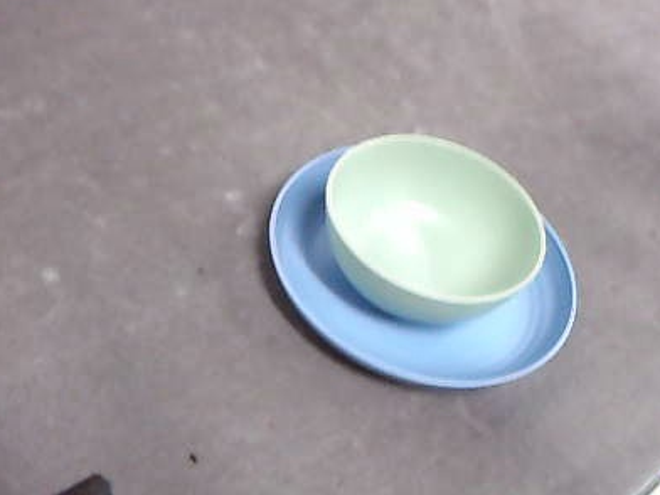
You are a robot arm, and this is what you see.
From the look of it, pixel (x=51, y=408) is 381mm from the camera.
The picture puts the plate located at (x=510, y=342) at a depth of 462mm.
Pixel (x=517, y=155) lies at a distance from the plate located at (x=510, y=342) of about 203mm.
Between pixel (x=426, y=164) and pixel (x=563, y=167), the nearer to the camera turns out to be pixel (x=426, y=164).
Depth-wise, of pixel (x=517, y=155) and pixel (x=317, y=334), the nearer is pixel (x=317, y=334).
